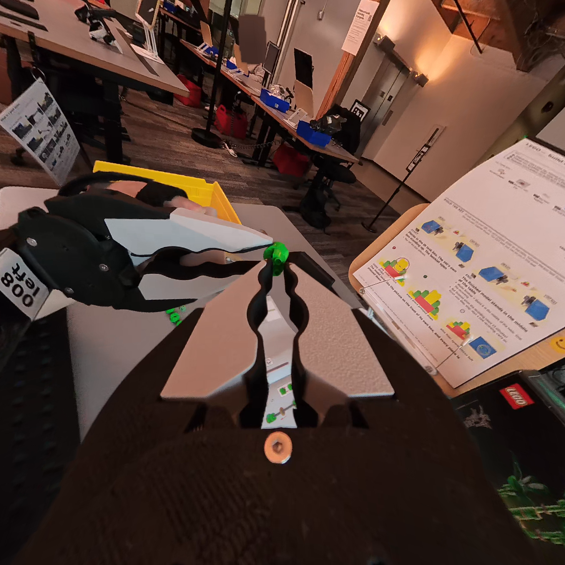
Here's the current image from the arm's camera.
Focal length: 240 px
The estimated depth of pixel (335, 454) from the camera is 2 inches.
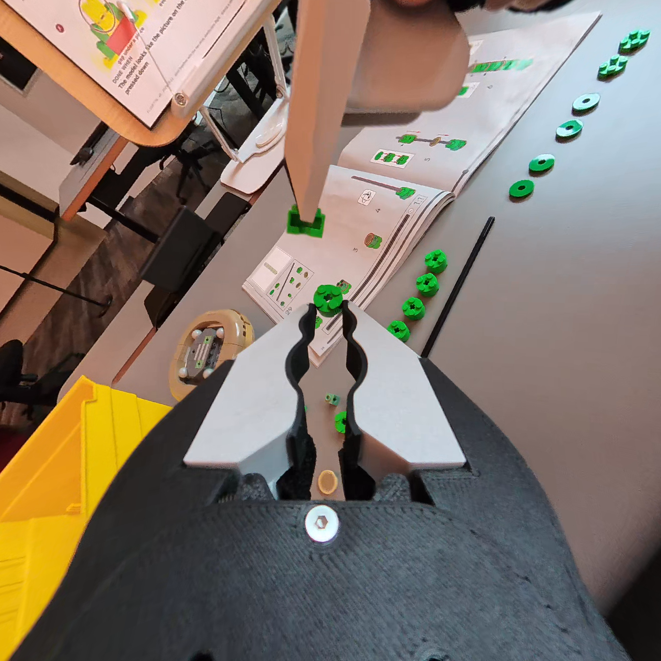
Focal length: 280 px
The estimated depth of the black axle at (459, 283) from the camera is 8 inches.
